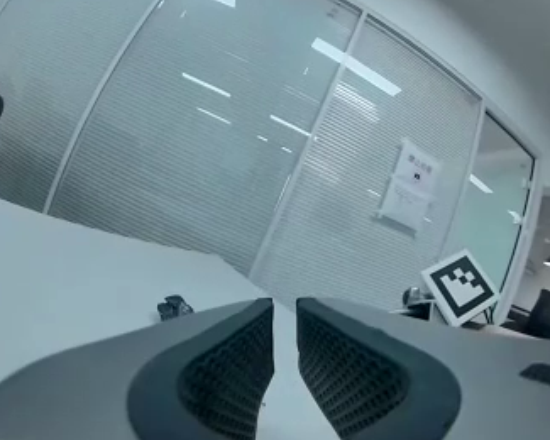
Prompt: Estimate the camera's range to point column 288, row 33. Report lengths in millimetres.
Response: 1123 millimetres

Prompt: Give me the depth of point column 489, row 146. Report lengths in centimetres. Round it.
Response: 150 centimetres

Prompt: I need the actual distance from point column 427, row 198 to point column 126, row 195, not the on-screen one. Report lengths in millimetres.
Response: 1643 millimetres

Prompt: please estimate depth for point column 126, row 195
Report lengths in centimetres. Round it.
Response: 111 centimetres

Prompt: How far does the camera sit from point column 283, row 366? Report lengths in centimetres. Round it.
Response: 54 centimetres

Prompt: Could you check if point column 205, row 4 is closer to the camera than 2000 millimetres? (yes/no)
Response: yes

